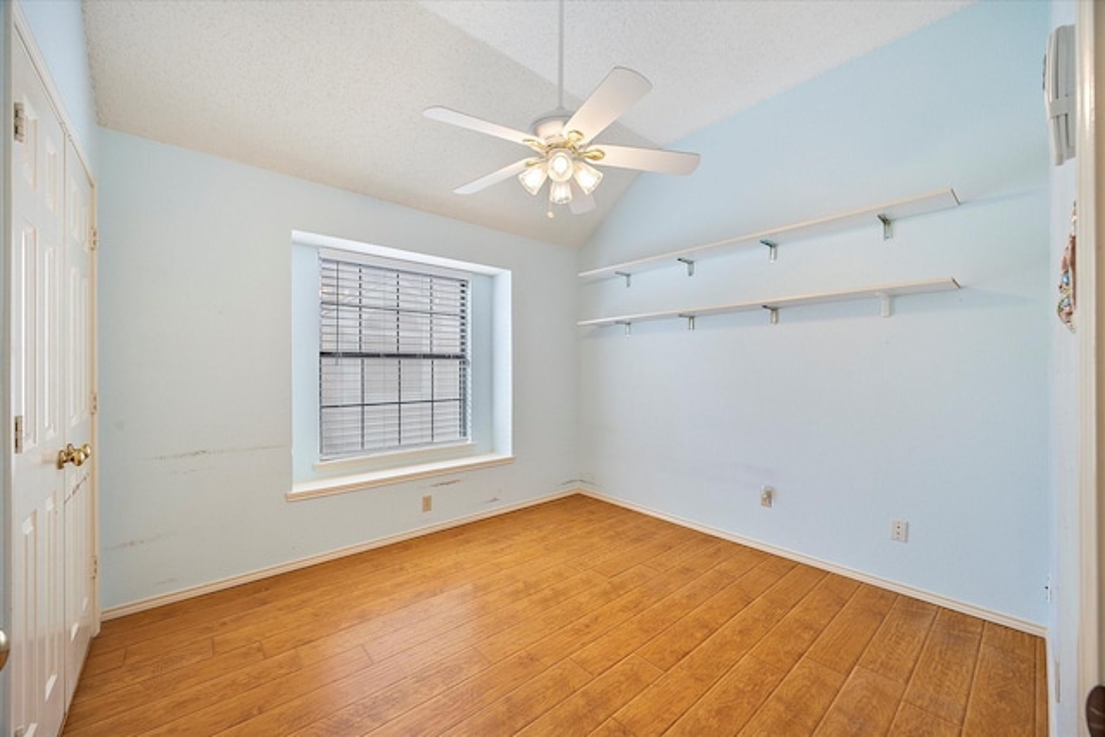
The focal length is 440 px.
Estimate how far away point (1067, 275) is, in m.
1.022
